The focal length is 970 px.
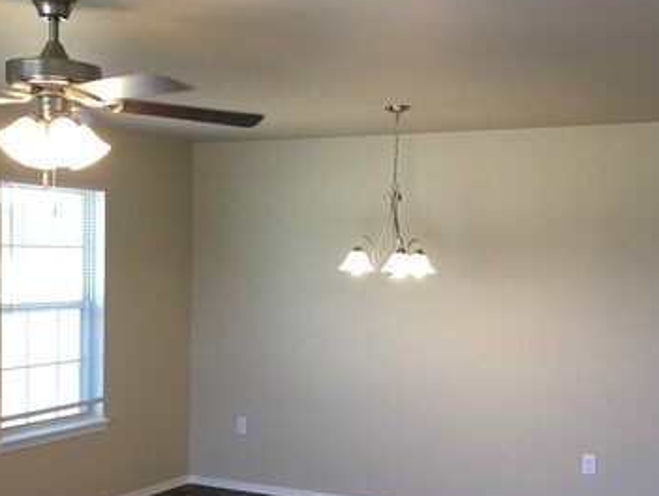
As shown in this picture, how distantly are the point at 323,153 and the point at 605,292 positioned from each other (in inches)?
78.6

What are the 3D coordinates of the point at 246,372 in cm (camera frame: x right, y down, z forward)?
(-57, 86, 658)

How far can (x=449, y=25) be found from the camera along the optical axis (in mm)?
3190

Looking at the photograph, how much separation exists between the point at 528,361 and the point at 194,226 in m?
2.50

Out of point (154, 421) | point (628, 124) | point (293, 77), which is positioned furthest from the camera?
point (154, 421)

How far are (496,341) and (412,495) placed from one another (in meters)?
1.14

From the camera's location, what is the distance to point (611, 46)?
11.4ft

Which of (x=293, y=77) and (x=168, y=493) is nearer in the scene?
(x=293, y=77)

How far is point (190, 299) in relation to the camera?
6.75 m

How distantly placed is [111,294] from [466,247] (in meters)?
2.21

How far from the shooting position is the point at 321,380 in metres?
6.33

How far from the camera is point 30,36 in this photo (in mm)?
3456

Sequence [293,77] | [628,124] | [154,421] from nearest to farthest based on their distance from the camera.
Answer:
[293,77], [628,124], [154,421]

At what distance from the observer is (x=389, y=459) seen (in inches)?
240

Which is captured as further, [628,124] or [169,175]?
[169,175]

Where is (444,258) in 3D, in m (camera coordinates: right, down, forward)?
(0.70, 0.07, 5.96)

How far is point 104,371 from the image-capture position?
595 centimetres

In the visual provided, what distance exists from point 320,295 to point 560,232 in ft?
5.34

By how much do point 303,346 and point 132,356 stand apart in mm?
1125

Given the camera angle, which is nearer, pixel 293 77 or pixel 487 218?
pixel 293 77

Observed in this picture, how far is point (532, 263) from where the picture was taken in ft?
18.7

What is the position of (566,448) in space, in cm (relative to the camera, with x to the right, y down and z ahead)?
(137, 116, 557)

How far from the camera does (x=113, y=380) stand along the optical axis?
6023mm
